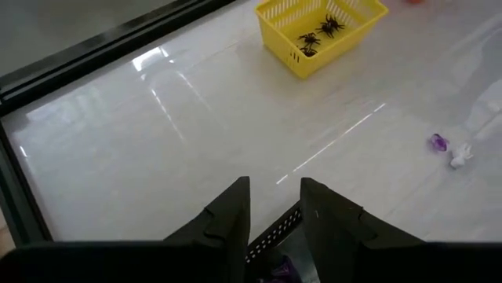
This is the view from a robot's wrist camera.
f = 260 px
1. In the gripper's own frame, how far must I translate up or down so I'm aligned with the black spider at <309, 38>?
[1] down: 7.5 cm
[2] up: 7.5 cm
[2] up: 7.5 cm
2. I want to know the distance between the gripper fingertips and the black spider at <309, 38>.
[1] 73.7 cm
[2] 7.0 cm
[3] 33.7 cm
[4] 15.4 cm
[3] 33.7 cm
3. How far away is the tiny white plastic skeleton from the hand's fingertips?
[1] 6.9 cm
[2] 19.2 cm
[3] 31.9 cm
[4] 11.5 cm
[3] 31.9 cm
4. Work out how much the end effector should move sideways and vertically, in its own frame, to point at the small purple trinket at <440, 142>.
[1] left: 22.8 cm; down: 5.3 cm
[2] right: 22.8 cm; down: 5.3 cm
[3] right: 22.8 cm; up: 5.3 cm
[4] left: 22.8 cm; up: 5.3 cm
[2] right: 22.8 cm; down: 5.3 cm
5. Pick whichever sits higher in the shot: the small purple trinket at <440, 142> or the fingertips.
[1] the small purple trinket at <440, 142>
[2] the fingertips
[1] the small purple trinket at <440, 142>
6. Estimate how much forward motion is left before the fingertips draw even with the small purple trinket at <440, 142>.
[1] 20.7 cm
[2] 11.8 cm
[1] 20.7 cm
